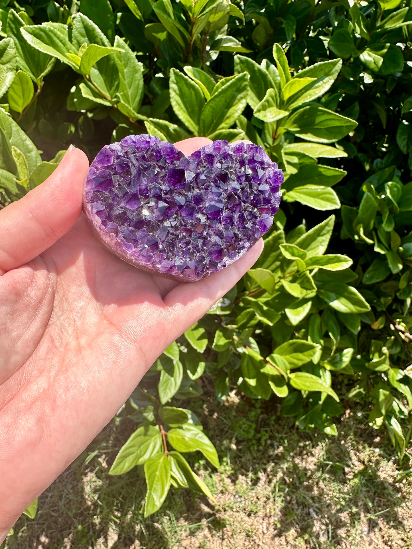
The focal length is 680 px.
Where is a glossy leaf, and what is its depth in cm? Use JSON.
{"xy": [319, 124], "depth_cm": 54.6}
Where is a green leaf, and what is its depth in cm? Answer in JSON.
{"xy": [104, 64], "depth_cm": 51.6}
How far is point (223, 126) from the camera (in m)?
0.54
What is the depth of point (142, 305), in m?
0.53
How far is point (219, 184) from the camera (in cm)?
51.6
